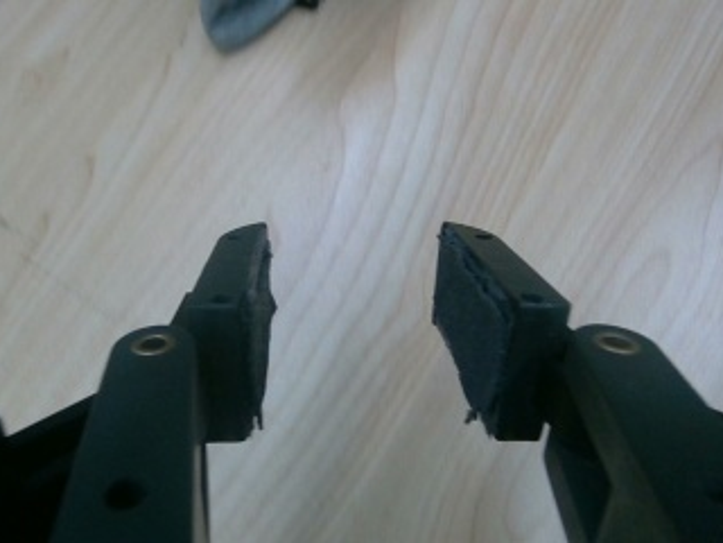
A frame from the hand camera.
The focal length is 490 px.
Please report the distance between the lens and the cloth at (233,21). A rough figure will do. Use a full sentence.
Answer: The cloth at (233,21) lies at roughly 23 centimetres from the camera.
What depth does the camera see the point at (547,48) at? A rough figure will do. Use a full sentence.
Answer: Along the camera's viewing axis, the point at (547,48) is 21 centimetres out.
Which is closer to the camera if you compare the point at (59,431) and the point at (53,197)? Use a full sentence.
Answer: Between the point at (59,431) and the point at (53,197), the one more in the foreground is the point at (59,431).
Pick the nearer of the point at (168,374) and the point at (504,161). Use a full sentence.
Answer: Looking at the point at (168,374) and the point at (504,161), what sits nearer the lens is the point at (168,374).
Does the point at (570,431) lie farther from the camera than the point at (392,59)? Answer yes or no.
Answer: No
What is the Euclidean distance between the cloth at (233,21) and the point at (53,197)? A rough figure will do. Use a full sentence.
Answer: The straight-line distance between the cloth at (233,21) and the point at (53,197) is 12 centimetres.
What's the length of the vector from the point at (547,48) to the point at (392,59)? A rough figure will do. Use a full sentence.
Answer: Going straight from the point at (547,48) to the point at (392,59) covers 6 centimetres.
